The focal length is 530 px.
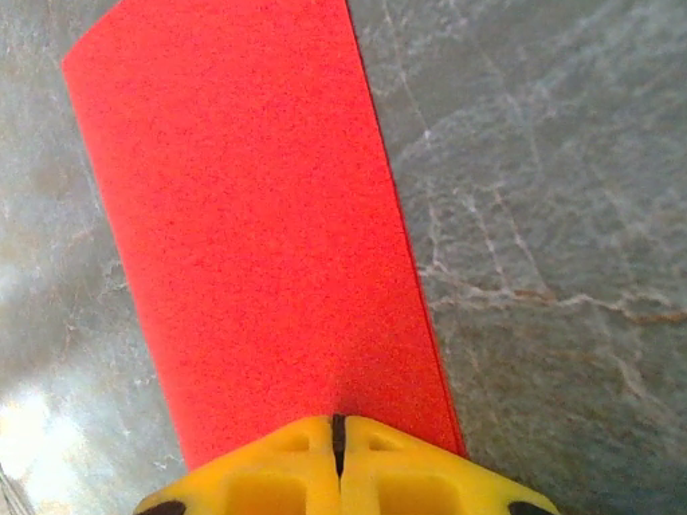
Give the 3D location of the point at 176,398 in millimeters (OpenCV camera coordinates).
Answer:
(-47, 40, 147)

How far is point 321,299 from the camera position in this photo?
0.088 m

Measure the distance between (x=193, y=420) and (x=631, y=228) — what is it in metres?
0.124

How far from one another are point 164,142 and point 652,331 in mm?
97

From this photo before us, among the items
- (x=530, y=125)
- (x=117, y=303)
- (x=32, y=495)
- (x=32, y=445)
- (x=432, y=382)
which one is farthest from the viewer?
(x=32, y=495)

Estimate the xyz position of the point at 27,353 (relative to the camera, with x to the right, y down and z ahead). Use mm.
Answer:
(-178, 54, 295)

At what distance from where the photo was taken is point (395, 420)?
0.084 metres

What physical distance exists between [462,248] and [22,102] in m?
0.175

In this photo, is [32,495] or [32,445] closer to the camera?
[32,445]

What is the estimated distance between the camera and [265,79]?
8.3cm

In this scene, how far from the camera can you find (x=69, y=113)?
0.150m

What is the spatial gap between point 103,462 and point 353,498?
0.209m

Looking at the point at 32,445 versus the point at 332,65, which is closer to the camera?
the point at 332,65

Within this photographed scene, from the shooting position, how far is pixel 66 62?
0.457 ft

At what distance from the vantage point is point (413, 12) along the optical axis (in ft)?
0.202

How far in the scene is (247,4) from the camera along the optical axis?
0.265 feet

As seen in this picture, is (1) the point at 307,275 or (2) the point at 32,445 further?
(2) the point at 32,445

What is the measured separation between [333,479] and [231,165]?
57mm

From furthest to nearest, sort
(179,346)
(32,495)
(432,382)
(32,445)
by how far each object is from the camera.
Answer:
(32,495) > (32,445) > (179,346) > (432,382)

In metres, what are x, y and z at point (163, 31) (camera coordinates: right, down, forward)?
(-0.035, -0.044, 0.100)

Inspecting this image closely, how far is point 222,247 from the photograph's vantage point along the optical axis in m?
0.106

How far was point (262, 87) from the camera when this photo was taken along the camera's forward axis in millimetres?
84

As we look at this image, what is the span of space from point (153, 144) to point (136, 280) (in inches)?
1.80
